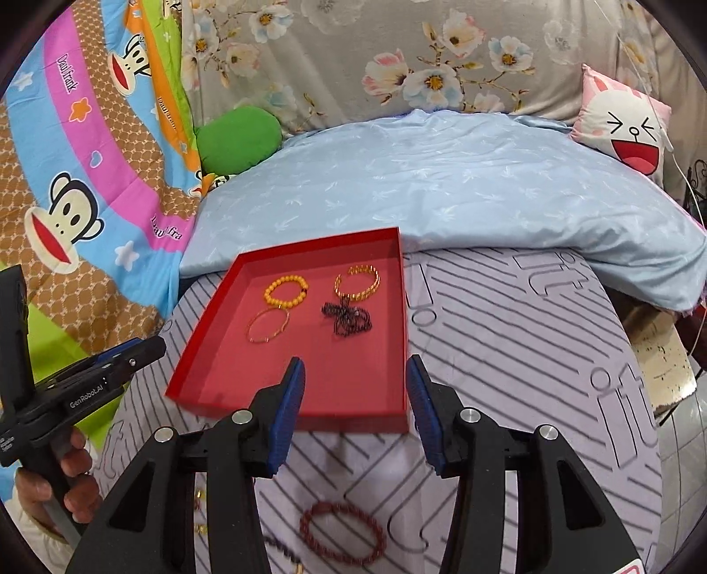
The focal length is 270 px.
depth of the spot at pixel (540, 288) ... 27cm.
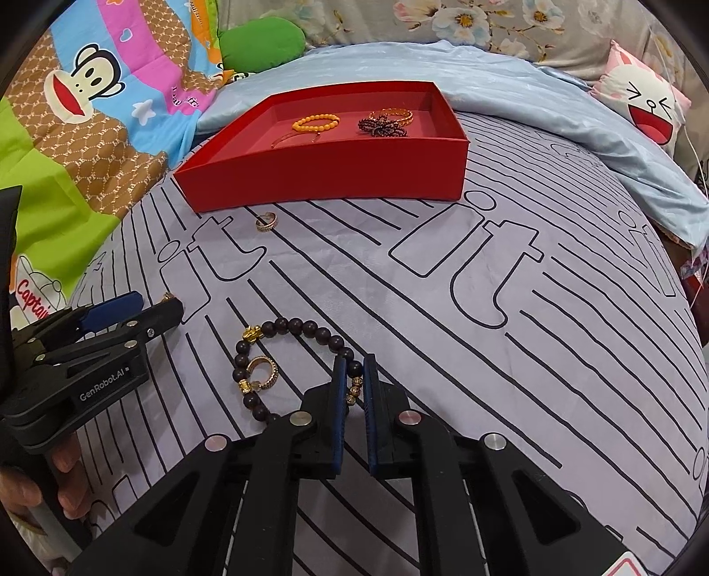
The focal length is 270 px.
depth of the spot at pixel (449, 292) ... 15cm.
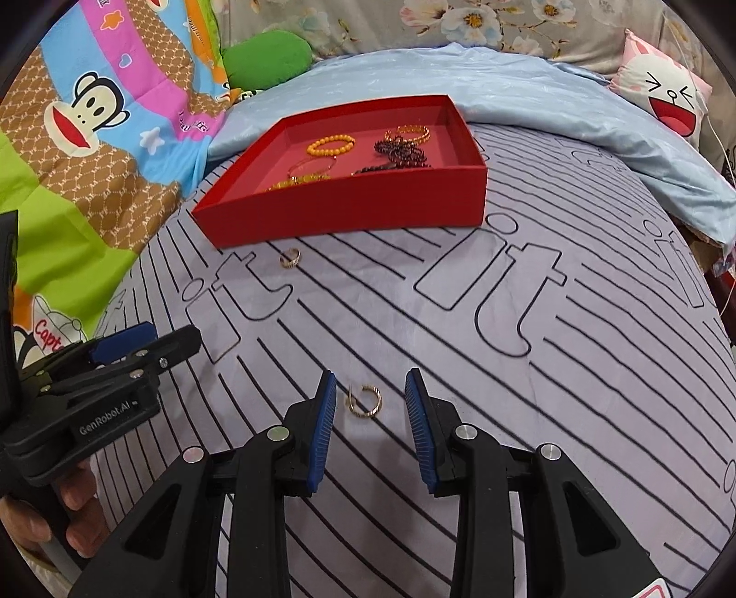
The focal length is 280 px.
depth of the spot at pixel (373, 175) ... 17cm.
